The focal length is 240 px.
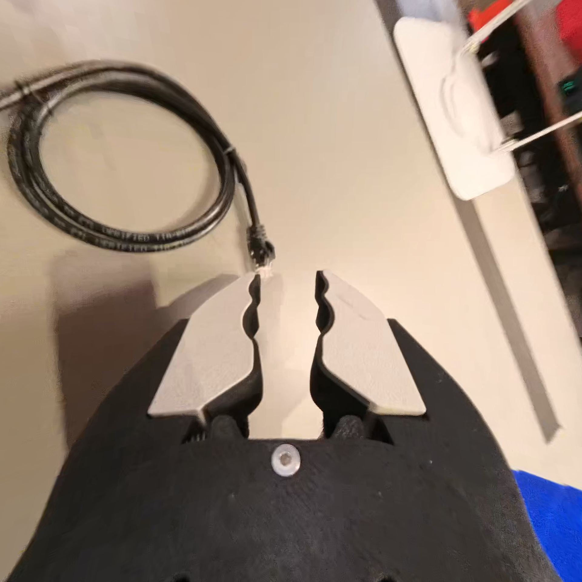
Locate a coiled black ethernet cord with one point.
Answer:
[126,176]

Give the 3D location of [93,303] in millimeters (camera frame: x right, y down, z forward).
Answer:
(-109, 7, 135)

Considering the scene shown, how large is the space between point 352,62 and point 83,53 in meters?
0.232

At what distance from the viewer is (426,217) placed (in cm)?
26.9

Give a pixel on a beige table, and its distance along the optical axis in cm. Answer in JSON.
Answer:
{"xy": [315, 126], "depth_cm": 21.8}

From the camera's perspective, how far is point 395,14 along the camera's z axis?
29.0 cm

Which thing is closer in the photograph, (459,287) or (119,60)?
(119,60)

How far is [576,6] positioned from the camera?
1.052m

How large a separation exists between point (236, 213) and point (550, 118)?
1.611 m

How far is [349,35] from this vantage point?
25.1 centimetres

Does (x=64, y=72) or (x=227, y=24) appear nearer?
(x=64, y=72)

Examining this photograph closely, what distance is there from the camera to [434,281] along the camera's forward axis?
26.3 centimetres

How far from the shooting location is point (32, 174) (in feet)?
0.413

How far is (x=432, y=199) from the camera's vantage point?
0.278 meters

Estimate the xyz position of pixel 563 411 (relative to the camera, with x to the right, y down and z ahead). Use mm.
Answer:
(389, 173, 349)

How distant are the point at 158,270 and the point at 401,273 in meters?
0.213

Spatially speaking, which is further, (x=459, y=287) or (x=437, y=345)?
(x=459, y=287)

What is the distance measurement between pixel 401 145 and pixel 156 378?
0.312m

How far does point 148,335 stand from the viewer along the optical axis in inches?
5.70
